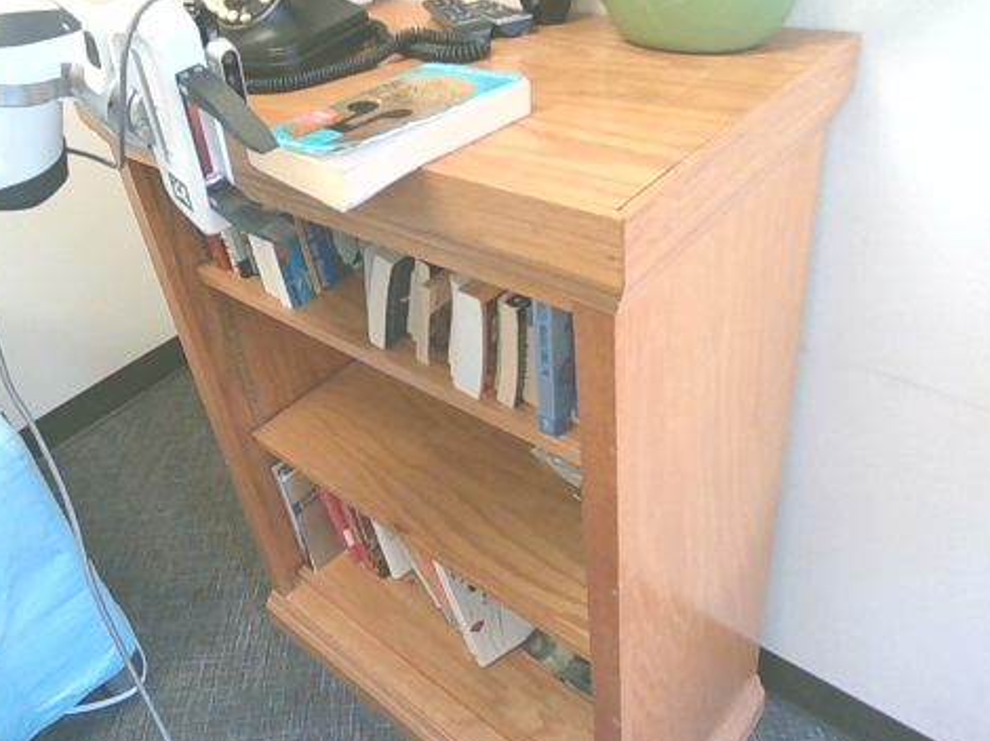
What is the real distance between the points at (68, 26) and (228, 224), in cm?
20.5
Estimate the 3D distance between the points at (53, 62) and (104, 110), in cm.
5.8
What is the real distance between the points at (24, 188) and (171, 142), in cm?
14.8
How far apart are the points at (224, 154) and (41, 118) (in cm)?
15.8
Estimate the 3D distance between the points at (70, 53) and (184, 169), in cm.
13.6
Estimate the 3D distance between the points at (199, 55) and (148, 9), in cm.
4.7
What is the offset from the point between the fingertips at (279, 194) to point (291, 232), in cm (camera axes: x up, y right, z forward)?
-2.5, 0.5, 3.2
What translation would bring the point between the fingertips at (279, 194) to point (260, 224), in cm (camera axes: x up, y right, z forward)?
-1.8, -2.1, 3.8
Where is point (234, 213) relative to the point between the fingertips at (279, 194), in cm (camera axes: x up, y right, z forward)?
-0.8, -4.5, 6.0
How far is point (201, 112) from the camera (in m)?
0.610
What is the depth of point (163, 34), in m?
0.590
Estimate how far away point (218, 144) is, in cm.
67.9
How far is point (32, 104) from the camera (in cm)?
68.0
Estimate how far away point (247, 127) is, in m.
0.584
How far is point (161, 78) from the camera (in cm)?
61.4
